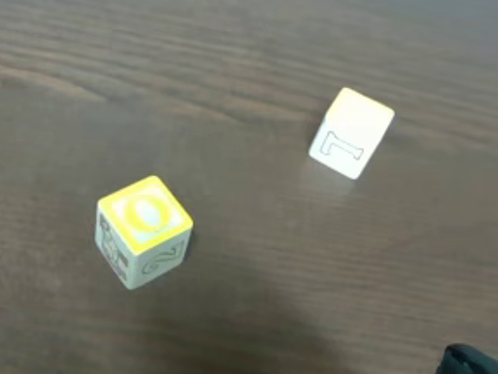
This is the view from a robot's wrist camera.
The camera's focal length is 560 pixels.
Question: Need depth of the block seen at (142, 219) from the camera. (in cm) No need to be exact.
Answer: 23 centimeters

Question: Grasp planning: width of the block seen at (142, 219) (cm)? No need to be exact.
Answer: 4 centimeters

